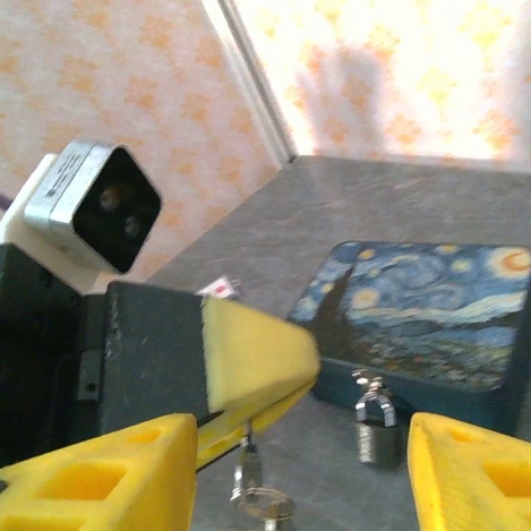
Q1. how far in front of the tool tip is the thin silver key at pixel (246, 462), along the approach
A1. 1.0 in

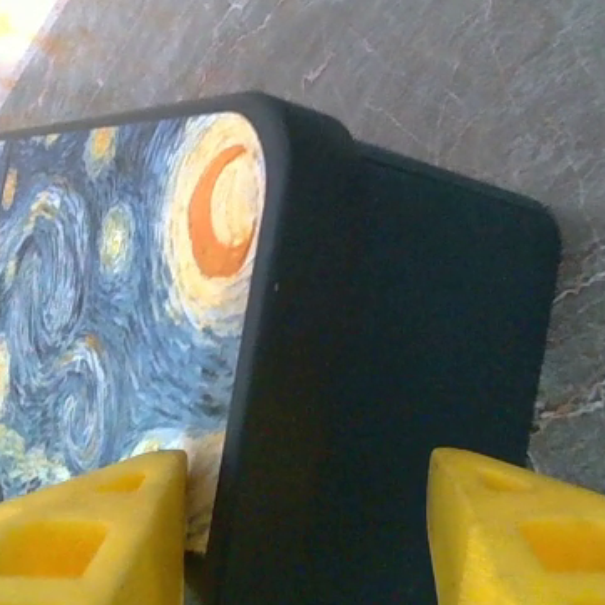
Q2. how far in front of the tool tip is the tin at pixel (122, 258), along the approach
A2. 1.6 in

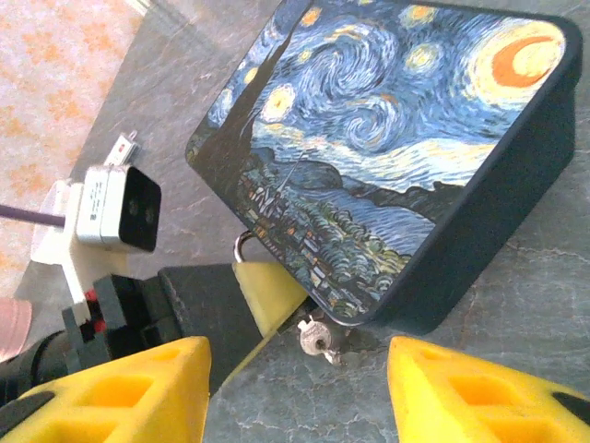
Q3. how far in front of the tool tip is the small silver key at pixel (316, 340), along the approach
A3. 2.6 in

